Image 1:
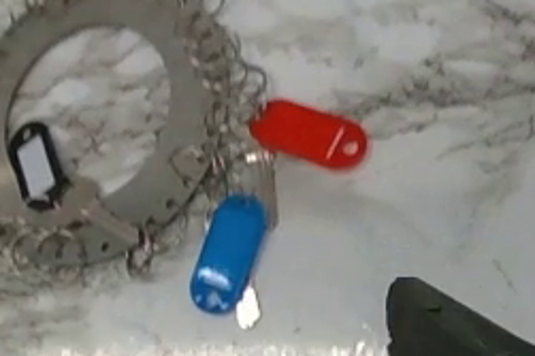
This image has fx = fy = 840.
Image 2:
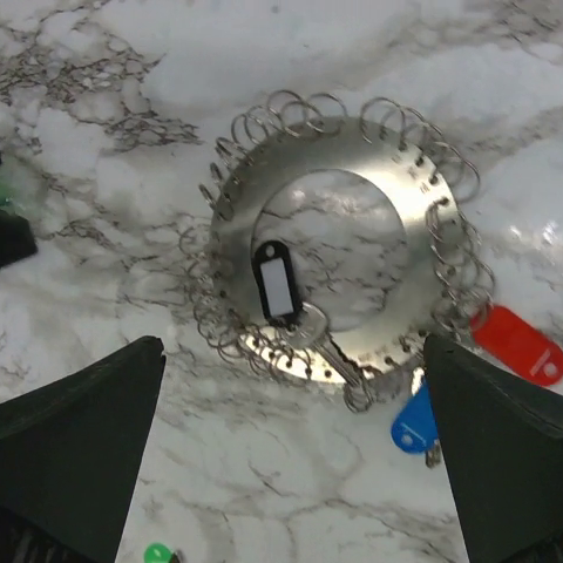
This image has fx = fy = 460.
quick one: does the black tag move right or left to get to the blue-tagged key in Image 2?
right

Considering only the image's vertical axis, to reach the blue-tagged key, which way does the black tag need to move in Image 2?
down

